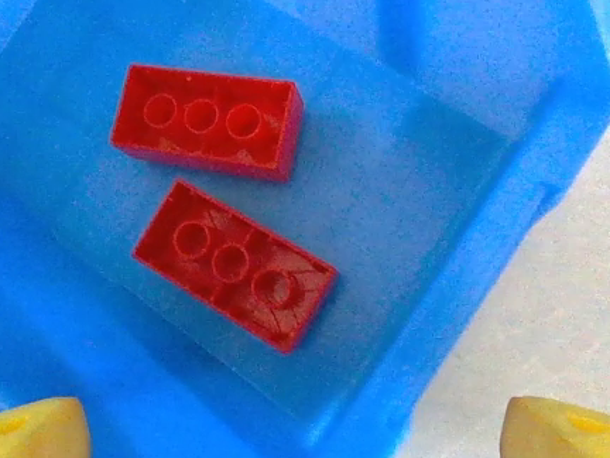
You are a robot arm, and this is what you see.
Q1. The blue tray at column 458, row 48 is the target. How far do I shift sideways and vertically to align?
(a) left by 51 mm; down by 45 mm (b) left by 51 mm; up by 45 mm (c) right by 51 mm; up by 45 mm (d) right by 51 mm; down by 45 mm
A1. (c) right by 51 mm; up by 45 mm

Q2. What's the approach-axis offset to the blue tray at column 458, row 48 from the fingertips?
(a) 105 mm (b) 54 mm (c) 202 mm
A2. (a) 105 mm

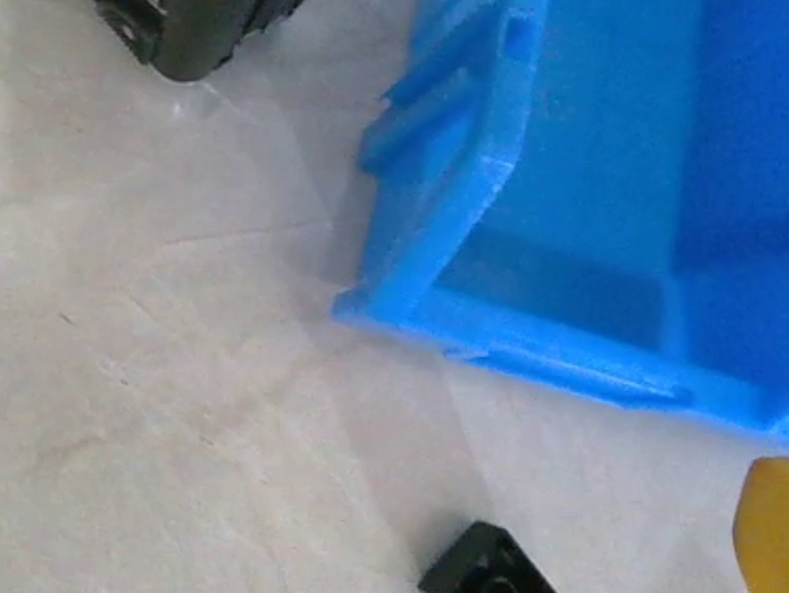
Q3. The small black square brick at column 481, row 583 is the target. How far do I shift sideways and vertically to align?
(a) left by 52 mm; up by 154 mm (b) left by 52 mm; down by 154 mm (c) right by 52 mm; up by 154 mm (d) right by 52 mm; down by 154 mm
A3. (d) right by 52 mm; down by 154 mm

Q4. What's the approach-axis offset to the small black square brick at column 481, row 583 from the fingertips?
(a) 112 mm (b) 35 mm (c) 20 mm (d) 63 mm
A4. (a) 112 mm

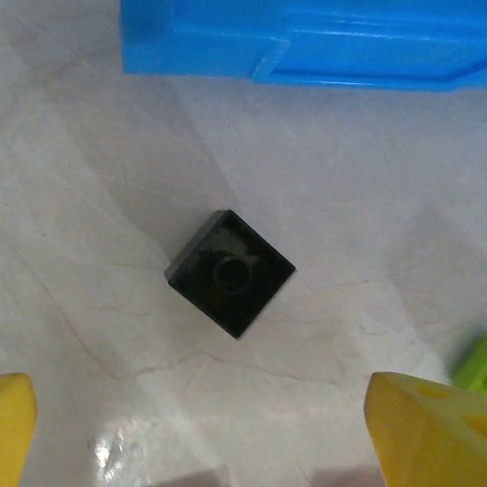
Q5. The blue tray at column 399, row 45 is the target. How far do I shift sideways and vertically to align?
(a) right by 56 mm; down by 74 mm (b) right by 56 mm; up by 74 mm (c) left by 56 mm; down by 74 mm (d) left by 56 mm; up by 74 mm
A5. (b) right by 56 mm; up by 74 mm

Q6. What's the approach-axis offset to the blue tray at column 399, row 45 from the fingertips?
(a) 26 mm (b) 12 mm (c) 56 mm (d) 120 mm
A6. (c) 56 mm

